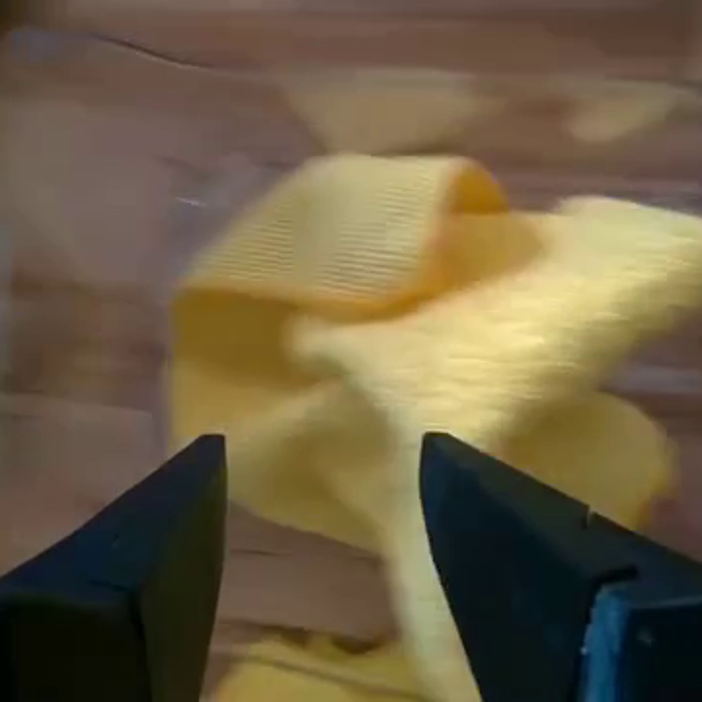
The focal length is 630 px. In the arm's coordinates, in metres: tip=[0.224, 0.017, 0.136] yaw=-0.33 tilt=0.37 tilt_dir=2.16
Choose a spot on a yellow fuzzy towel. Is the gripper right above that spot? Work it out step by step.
Yellow fuzzy towel: pixel (398, 311)
Where the gripper would land: (389, 380)
Gap right in the picture ≈ 0.000 m
Gap up in the picture ≈ 0.019 m
Picture right, in the arm's axes = (cos(yaw), sin(yaw)) = (cos(-0.33), sin(-0.33)) = (0.946, -0.324)
Picture up, in the arm's axes = (-sin(yaw), cos(yaw)) = (0.324, 0.946)
Move = gap right × picture right + gap up × picture up = 0.000 × (0.946, -0.324) + 0.019 × (0.324, 0.946) = (0.006, 0.018) m
Target = tip + move = (0.224, 0.017) + (0.006, 0.018) = (0.230, 0.035) m
Distance to move = √(0.006² + 0.018²) = 0.019 m
Lined up (within 0.02 m)? 0.019 < 0.02, so yes
